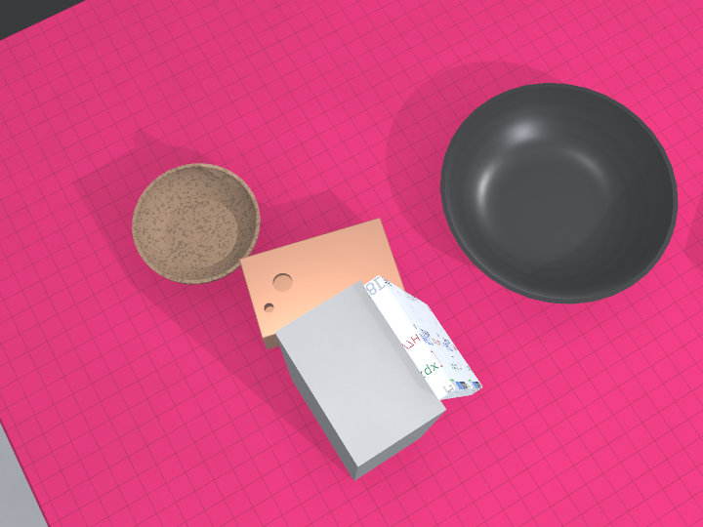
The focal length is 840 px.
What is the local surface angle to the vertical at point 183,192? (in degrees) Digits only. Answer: 49
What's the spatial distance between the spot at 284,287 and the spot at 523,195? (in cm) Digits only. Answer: 17.3
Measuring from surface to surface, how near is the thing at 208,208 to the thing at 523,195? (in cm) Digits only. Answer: 11.5
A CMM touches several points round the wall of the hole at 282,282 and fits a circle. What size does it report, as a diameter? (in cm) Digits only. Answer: 1.2
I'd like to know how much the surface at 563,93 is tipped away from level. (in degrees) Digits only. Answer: 66
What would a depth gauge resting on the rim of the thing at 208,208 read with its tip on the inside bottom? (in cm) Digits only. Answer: 2.0
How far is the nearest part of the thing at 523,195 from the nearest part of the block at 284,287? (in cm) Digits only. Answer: 3.8
